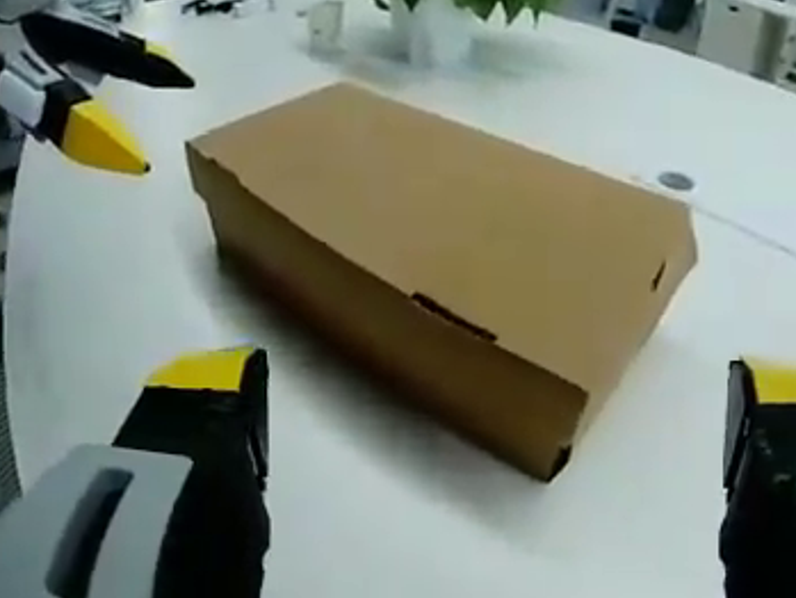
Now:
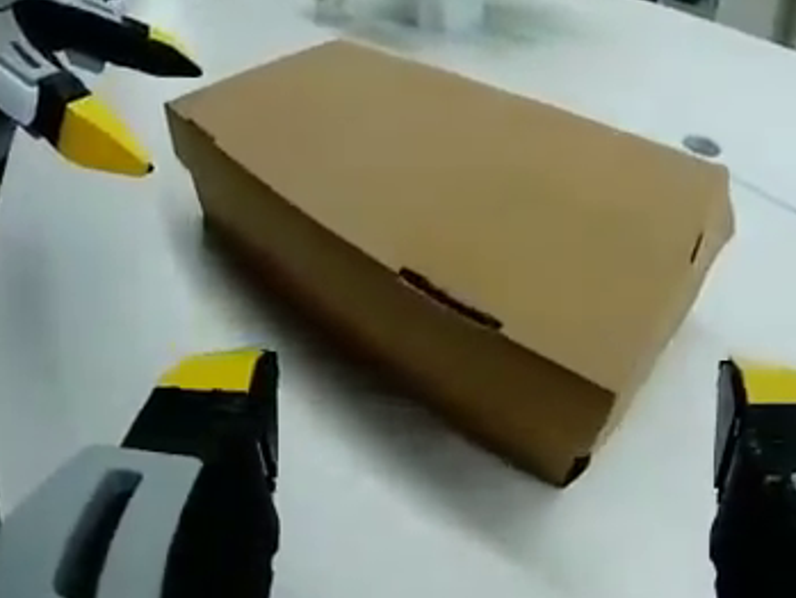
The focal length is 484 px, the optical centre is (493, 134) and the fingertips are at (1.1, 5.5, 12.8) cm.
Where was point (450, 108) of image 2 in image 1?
[446, 151]
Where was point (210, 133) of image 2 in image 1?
[232, 172]
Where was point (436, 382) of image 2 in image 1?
[433, 386]
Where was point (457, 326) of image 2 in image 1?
[456, 338]
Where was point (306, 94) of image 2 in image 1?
[316, 136]
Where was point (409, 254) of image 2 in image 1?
[415, 278]
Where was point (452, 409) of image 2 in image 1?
[449, 411]
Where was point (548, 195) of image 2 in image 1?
[532, 229]
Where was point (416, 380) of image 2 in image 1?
[415, 384]
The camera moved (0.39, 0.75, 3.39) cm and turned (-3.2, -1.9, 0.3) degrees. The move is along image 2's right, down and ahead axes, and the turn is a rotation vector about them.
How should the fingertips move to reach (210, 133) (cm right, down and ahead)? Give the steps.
Same point in image 1: (232, 172)
Lens distortion: too large to triangulate
Depth by eye ≈ 22.3 cm
Right of the camera ≈ -14.9 cm
Down from the camera ≈ -0.1 cm
From the fingertips = (right, down, depth) - fingertips = (-14.9, -0.1, 22.3) - (1.1, 5.5, 12.8) = (-16.0, -5.6, 9.5) cm
Would closing now pinch that exact spot? no
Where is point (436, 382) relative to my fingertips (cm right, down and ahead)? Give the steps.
Same point in image 1: (433, 386)
Lens distortion: too large to triangulate
Depth by eye ≈ 17.5 cm
Right of the camera ≈ -2.3 cm
Down from the camera ≈ 9.9 cm
From the fingertips = (right, down, depth) - fingertips = (-2.3, 9.9, 17.5) - (1.1, 5.5, 12.8) = (-3.4, 4.4, 4.7) cm
Would closing now pinch that exact spot? no
